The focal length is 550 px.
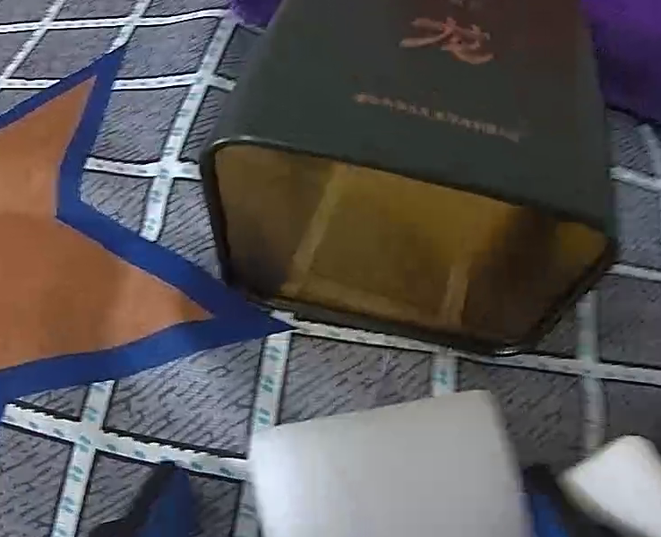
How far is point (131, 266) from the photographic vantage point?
14.2 centimetres

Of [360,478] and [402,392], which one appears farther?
[402,392]

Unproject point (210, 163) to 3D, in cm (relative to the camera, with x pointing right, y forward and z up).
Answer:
(-2.2, 9.9, 2.0)

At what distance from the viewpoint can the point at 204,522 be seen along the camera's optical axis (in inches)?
4.41

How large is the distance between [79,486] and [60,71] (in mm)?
148

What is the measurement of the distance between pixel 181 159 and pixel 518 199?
0.10m

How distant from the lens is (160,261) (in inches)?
5.66

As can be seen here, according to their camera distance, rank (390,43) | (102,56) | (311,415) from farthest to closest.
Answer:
(102,56) → (311,415) → (390,43)

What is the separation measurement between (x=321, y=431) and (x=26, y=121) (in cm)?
15.1

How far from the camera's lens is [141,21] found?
196 millimetres

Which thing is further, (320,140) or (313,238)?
(313,238)

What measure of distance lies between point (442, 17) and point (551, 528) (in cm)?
10.5

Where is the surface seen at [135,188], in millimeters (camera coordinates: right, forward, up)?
(-57, 154, 24)

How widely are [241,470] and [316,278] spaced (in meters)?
0.05

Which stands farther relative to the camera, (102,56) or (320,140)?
(102,56)

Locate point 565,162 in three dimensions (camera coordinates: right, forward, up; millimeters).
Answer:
(43, 94, 20)

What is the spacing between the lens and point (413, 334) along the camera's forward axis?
0.14m

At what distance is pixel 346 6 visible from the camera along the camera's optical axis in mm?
111

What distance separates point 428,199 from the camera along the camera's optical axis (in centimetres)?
9.4

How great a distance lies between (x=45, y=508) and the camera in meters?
0.11

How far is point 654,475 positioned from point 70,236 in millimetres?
156

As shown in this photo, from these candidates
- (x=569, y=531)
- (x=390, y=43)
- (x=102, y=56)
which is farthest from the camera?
(x=102, y=56)

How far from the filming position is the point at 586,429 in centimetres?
13.1
